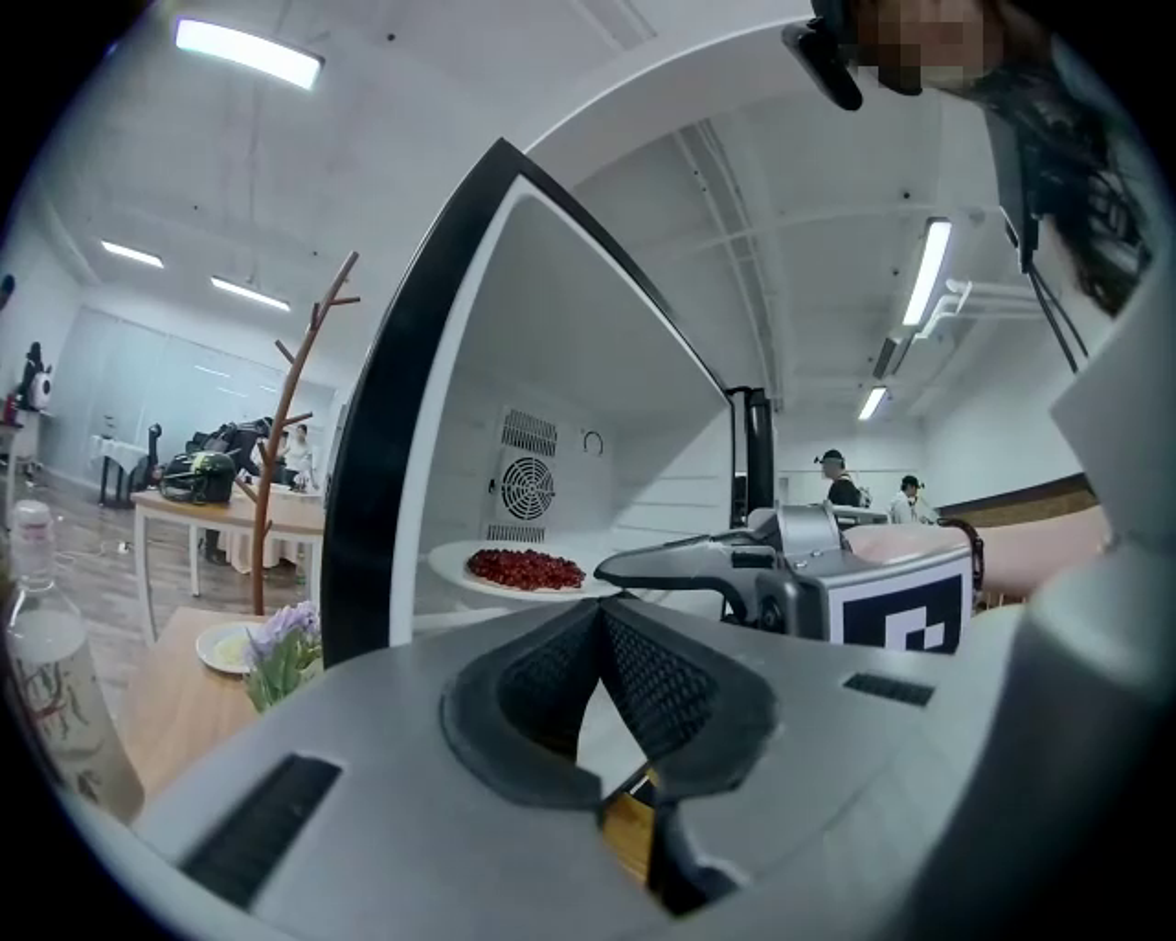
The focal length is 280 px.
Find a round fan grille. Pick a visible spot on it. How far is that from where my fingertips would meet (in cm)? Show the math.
Where the fingertips would meet: pixel (608, 595), depth: about 11.0 cm
Round fan grille: pixel (528, 487), depth: about 34.9 cm
Ahead = object depth - fingertip depth = 34.9 - 11.0 = 23.9 cm
Right of the fingertips: about -8.6 cm
Down from the fingertips: about -2.7 cm
Straight-line distance = sqrt(ahead^2 + right^2 + down^2) = sqrt(23.9^2 + (-8.6)^2 + (-2.7)^2) = 25.5 cm
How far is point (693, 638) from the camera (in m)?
0.071
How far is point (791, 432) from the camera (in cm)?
433.2
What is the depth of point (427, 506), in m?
0.261
